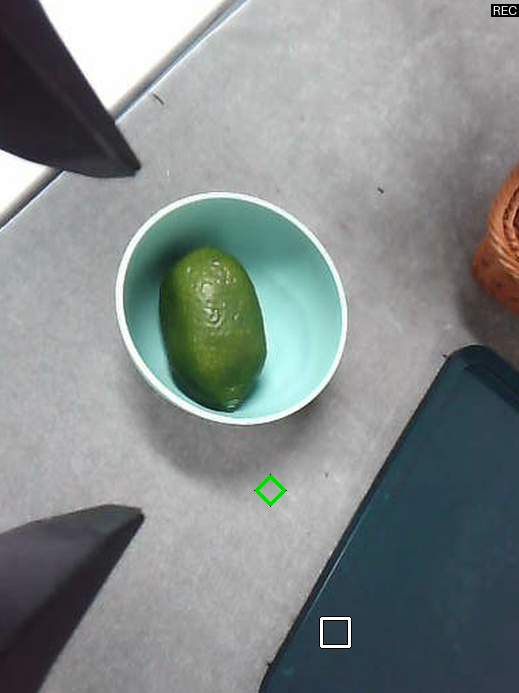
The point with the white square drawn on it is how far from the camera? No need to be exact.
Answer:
Roughly 33 centimetres from the viewpoint.
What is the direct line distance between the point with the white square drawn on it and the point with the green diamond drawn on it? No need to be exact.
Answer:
I'd say 8 centimetres.
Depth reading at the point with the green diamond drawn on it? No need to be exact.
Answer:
The depth is 34 centimetres.
